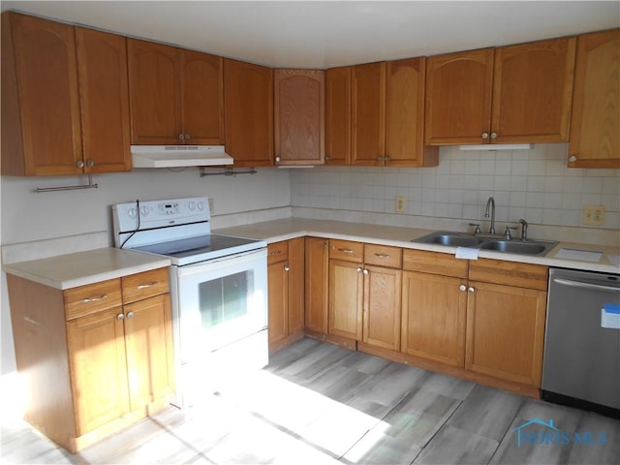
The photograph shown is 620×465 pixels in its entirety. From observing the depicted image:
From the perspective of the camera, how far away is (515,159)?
328 cm

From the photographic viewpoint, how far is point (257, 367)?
327 centimetres

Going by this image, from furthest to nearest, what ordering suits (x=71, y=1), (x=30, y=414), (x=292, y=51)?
(x=292, y=51)
(x=30, y=414)
(x=71, y=1)

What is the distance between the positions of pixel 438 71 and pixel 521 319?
1.68 metres

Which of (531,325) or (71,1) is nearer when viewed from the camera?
(71,1)

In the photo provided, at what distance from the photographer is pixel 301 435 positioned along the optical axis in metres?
2.55

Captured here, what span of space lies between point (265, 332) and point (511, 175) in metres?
1.99

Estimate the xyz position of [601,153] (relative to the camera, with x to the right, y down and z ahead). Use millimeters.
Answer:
(1642, -445, 2740)

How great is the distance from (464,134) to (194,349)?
2.18 m

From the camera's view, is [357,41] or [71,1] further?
[357,41]

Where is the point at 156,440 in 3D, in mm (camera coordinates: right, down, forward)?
(-793, 1073, 2510)

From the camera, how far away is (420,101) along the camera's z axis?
334 centimetres

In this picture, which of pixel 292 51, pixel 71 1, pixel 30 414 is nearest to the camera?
pixel 71 1

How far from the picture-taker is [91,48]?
102 inches

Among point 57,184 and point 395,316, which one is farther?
point 395,316

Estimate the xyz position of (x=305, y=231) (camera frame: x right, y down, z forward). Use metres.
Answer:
(-0.03, -0.01, 3.70)

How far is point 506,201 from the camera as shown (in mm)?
3355

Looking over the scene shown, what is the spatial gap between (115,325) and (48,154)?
937mm

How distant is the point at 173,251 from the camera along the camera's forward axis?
9.59ft

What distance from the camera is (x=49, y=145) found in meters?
2.47

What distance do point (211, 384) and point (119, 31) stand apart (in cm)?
210

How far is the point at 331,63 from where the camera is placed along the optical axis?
11.7ft

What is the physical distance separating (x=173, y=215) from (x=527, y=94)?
7.81 feet
